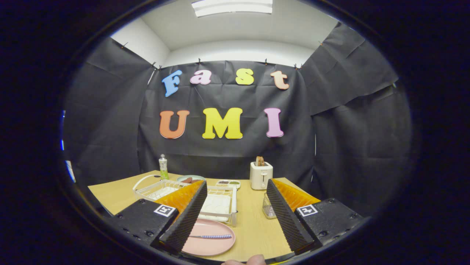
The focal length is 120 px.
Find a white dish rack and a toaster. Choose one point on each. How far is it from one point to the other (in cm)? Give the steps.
White dish rack: pixel (220, 204), depth ≈ 42.5 cm
Toaster: pixel (261, 175), depth ≈ 63.0 cm
Offset across the image ≈ 22.3 cm
Depth offset = 63.0 - 42.5 = 20.5 cm
Distance = sqrt(offset across the image^2 + depth offset^2) = sqrt(22.3^2 + 20.5^2) = 30.3 cm
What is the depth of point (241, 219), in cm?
31.6
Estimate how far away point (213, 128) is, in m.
1.004
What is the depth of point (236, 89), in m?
1.064
